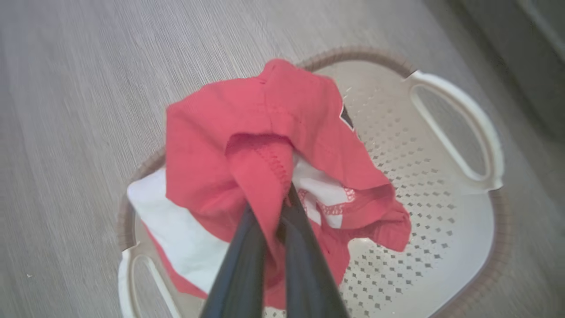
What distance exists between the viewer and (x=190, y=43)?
381 mm

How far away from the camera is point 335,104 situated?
12.0 centimetres

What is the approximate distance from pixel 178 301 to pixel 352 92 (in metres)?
0.260

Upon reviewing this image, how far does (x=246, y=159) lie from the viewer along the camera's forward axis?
81 millimetres

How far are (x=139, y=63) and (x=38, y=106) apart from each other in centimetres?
20.7

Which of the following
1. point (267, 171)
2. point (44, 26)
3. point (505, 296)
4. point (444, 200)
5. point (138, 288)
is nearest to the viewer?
point (267, 171)

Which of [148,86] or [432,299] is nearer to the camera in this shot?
[432,299]

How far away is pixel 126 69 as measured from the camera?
37.9cm

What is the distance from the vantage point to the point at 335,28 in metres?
0.373

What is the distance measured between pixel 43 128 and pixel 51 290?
27.5 centimetres

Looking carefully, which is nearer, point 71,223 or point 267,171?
point 267,171

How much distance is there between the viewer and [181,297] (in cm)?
20.0

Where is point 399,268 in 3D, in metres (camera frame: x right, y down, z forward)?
(0.130, 0.127, 0.233)

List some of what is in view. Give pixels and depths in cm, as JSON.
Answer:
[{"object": "cream basket", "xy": [441, 247], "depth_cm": 20.3}]

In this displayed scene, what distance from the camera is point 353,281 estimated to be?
0.876 feet

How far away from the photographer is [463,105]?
0.465 ft

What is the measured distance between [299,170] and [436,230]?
20.0 cm

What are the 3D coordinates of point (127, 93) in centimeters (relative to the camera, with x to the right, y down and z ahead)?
(-26.6, -10.3, 37.1)
